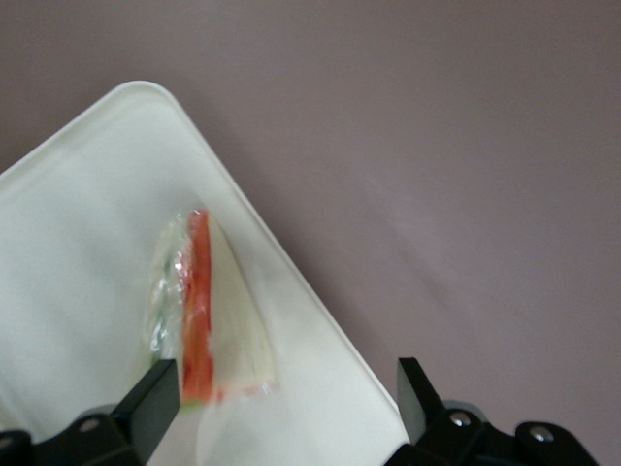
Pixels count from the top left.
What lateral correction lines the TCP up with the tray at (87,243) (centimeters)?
left by 17.4cm
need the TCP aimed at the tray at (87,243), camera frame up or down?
up
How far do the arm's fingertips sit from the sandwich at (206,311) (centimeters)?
12.0cm
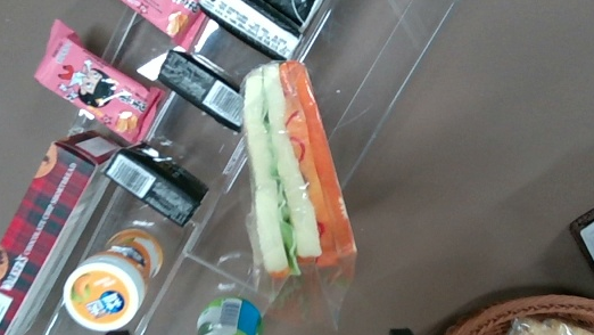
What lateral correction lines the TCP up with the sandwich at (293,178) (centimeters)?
right by 1.0cm
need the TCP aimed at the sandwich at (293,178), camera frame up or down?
up
